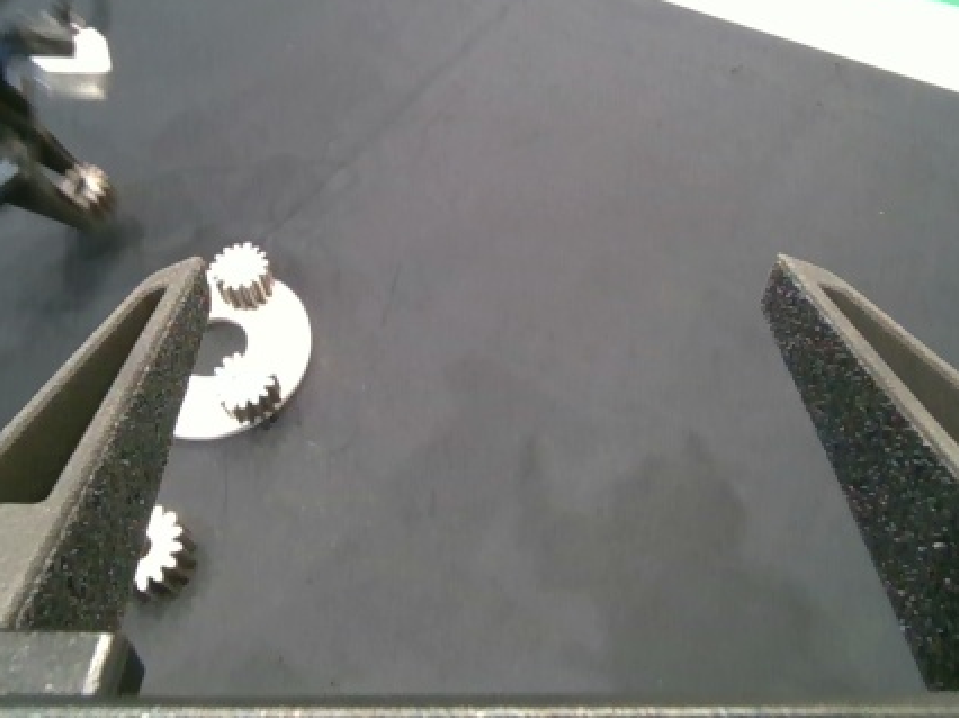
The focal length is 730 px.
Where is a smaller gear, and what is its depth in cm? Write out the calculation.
Position in the image: (167, 561)
Opposite edges: (158, 592), (177, 520)
Apparent size = √((177 - 158)² + (592 - 520)²) = 74 px
Real size ≈ 4.1 cm
Distance = focal length × real size / apparent size = 730 × 4.1 / 74 = 40.4 cm
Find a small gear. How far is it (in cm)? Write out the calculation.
Position in the image: (242, 277)
Opposite edges: (228, 247), (258, 307)
Apparent size = √((258 - 228)² + (307 - 247)²) = 67 px
Real size ≈ 5.0 cm
Distance = focal length × real size / apparent size = 730 × 5.0 / 67 = 54.5 cm
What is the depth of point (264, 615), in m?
0.428
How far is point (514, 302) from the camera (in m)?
0.539
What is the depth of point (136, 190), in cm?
62.3
